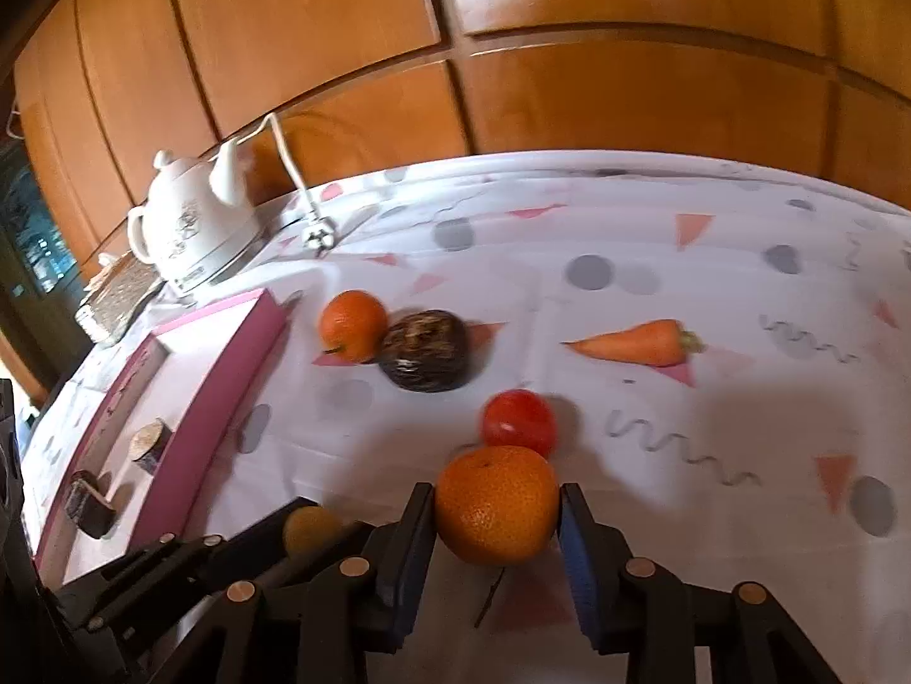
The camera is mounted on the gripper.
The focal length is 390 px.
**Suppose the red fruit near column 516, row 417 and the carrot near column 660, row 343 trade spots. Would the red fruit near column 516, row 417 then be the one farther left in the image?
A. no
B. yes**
A. no

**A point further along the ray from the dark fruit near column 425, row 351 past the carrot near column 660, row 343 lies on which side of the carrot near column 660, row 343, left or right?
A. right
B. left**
A. right

